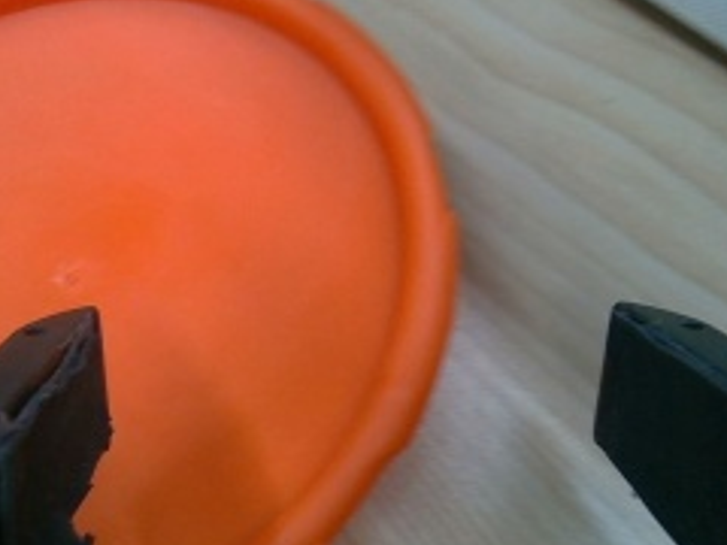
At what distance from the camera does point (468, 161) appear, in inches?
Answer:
5.7
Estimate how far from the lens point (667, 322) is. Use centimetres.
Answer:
8.5
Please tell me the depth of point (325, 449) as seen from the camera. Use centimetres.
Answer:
9.7
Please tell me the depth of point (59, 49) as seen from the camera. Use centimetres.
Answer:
14.8
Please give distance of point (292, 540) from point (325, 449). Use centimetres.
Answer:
1.5
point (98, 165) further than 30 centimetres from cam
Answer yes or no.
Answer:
no
